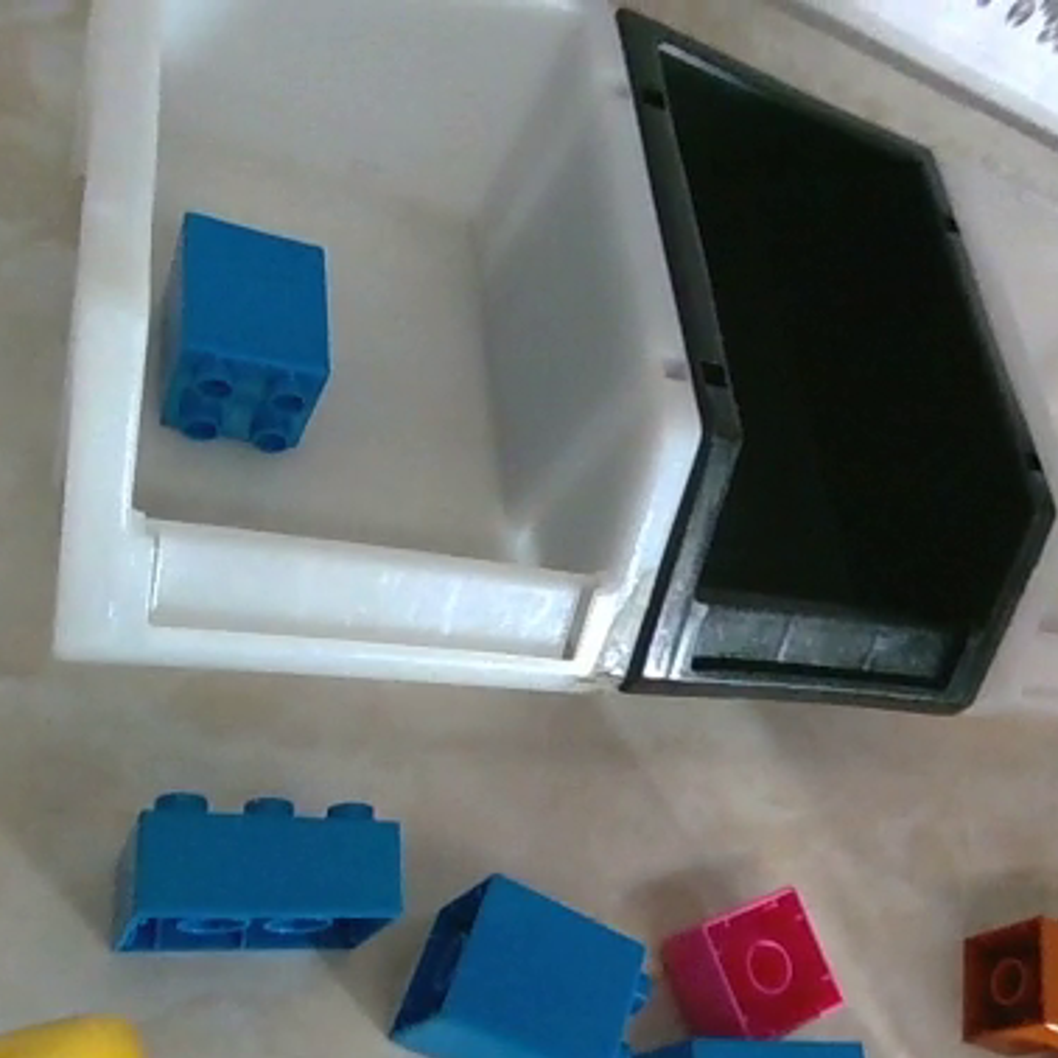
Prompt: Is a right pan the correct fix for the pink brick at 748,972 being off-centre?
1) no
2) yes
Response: 2) yes

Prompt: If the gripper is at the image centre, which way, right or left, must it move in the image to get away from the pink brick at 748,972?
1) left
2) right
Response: 1) left

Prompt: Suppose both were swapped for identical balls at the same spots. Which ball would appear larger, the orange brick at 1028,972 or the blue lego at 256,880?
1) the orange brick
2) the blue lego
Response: 2) the blue lego

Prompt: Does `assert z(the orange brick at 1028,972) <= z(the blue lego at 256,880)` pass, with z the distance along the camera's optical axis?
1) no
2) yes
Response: 1) no

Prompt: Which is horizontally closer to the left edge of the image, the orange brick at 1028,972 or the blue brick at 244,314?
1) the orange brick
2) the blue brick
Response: 2) the blue brick

